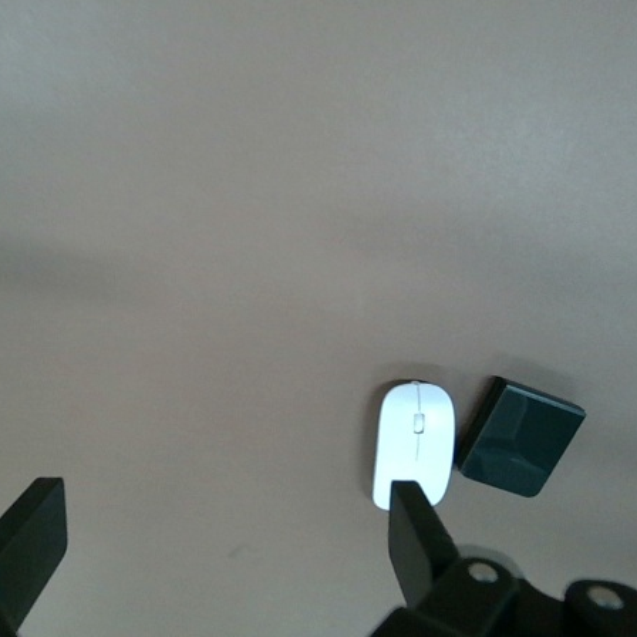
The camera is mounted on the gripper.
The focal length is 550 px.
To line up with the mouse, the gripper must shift right.
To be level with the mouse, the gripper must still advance 24.0 centimeters.
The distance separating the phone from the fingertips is 33.6 centimeters.
